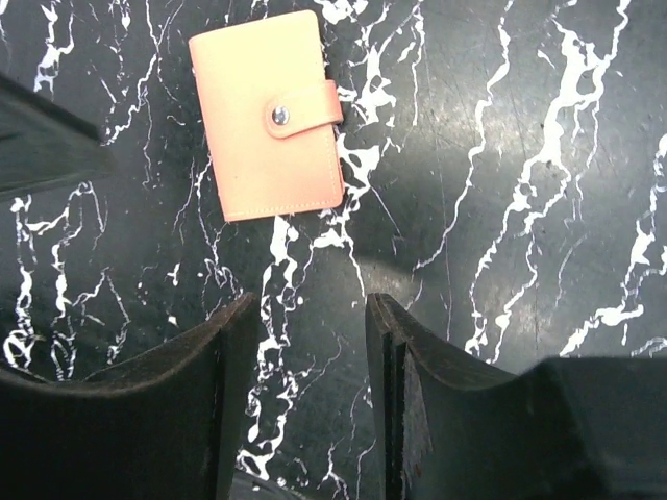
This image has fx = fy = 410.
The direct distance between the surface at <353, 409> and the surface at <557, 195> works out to 0.179 m.
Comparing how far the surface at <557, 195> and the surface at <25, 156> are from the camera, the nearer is the surface at <25, 156>.
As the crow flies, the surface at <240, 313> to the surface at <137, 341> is 0.216 m.
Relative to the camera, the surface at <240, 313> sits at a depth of 0.127 m.
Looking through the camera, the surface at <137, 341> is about 0.302 m away.
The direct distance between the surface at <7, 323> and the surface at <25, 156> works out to 0.245 m.
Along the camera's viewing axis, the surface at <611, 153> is 0.206 m out.
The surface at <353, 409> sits 0.271 m from the camera.
